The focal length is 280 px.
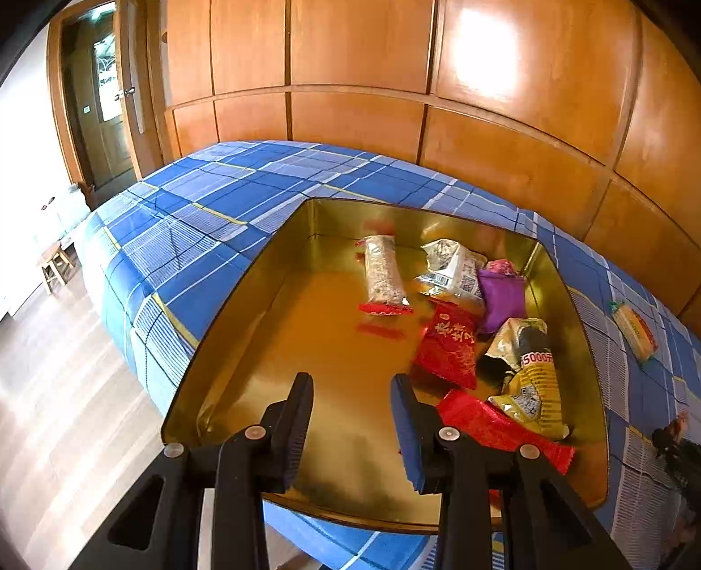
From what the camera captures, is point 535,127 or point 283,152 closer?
point 535,127

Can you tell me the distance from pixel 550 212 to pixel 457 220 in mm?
340

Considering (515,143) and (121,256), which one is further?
(515,143)

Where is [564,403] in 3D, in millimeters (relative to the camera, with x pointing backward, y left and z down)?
(-160, -178, 93)

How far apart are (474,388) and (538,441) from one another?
64 millimetres

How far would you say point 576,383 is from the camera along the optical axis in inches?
6.03

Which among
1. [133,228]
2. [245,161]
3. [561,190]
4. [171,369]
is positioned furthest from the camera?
[245,161]

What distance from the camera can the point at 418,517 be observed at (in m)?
0.120

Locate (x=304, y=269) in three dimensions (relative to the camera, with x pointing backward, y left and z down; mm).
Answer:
(-281, 47, -16)

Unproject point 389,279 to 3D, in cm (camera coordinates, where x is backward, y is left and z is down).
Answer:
(-22.8, -3.3, -0.5)

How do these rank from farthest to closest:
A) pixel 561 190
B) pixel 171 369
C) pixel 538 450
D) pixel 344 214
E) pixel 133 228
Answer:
pixel 561 190 → pixel 133 228 → pixel 344 214 → pixel 171 369 → pixel 538 450

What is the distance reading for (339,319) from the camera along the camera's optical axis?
0.776 feet

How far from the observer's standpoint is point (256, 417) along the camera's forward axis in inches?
6.65

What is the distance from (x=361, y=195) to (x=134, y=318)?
35.1 cm

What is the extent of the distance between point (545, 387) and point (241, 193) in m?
0.479

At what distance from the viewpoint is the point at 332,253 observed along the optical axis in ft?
0.988

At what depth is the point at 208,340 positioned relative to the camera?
0.159 metres

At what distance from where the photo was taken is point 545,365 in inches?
6.28

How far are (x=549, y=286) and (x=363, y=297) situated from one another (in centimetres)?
19.4

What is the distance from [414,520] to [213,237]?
1.187 ft

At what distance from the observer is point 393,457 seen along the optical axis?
0.499ft

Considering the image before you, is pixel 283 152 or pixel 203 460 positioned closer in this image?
pixel 203 460

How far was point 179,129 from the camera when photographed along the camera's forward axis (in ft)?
3.001
